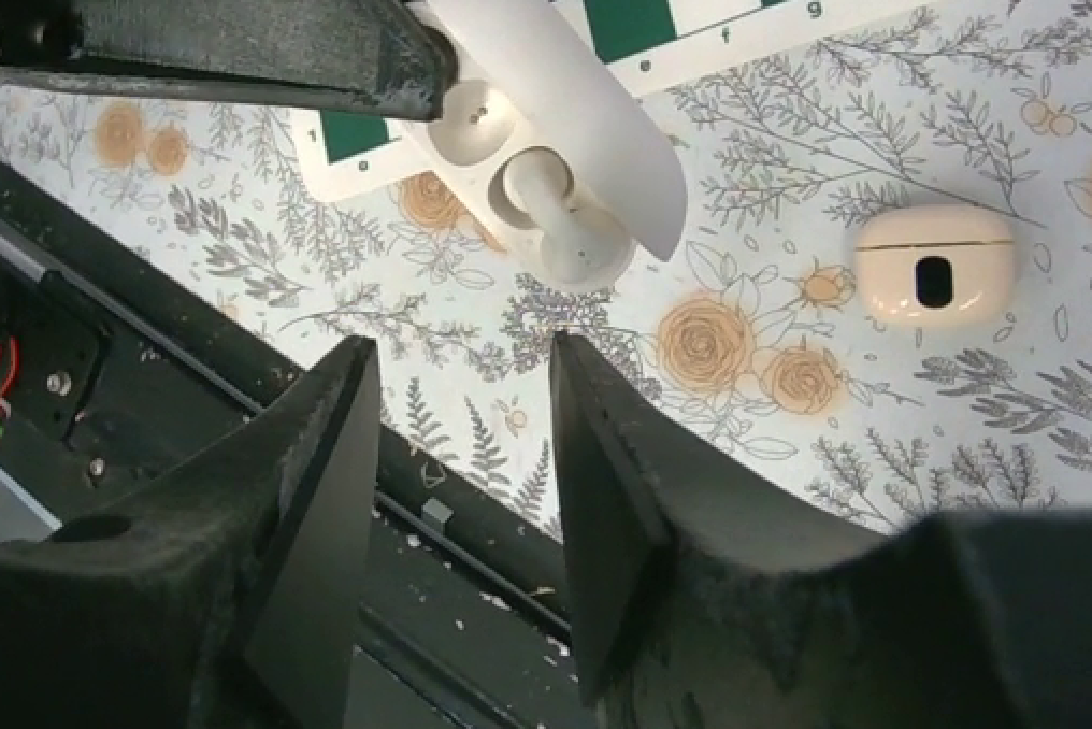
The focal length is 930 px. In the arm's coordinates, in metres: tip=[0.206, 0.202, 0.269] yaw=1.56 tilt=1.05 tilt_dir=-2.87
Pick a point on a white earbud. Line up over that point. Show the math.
White earbud: pixel (587, 248)
Going straight down, the gripper lands at: (748, 347)
Gap right in the image ≈ 0.012 m (as if seen from straight overhead; perspective puts the point's pixel left of the landing spot)
Gap up in the image ≈ 0.020 m
Image right, in the arm's axes = (cos(yaw), sin(yaw)) = (cos(1.56), sin(1.56)) = (0.011, 1.000)
Image up, in the arm's axes = (-sin(yaw), cos(yaw)) = (-1.000, 0.011)
Move = gap right × image right + gap up × image up = 0.012 × (0.011, 1.000) + 0.020 × (-1.000, 0.011) = (-0.020, 0.012) m
New position = tip + move = (0.206, 0.202) + (-0.020, 0.012) = (0.186, 0.214) m
Length of the move = √((-0.020)² + 0.012²) = 0.023 m
Lined up to begin with (within 0.02 m)? 0.023 ≥ 0.02, so no
